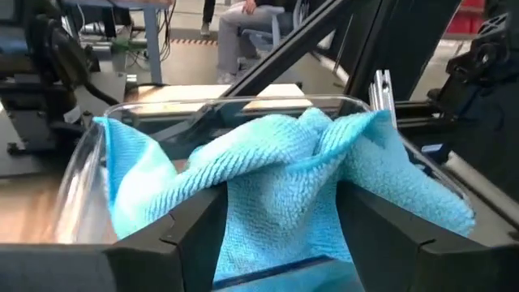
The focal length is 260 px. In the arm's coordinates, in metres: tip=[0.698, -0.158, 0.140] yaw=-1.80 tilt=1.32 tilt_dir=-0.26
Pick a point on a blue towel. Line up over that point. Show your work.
Blue towel: at (276, 178)
Where the gripper would land: (285, 194)
Offset right in the image ≈ -0.006 m
Offset up in the image ≈ -0.008 m (measured in the arm's xy plane; from this camera angle, the point appears above the landing spot)
Image right, in the arm's axes = (cos(yaw), sin(yaw)) = (cos(-1.80), sin(-1.80)) = (-0.227, -0.974)
Image up, in the arm's axes = (-sin(yaw), cos(yaw)) = (0.974, -0.227)
Move = offset right × image right + offset up × image up = -0.006 × (-0.227, -0.974) + (-0.008) × (0.974, -0.227) = (-0.006, 0.008) m
Target = tip + move = (0.698, -0.158) + (-0.006, 0.008) = (0.692, -0.150) m
Length of the move = √((-0.006)² + 0.008²) = 0.010 m
Lined up already (within 0.02 m)? 0.010 < 0.02, so yes
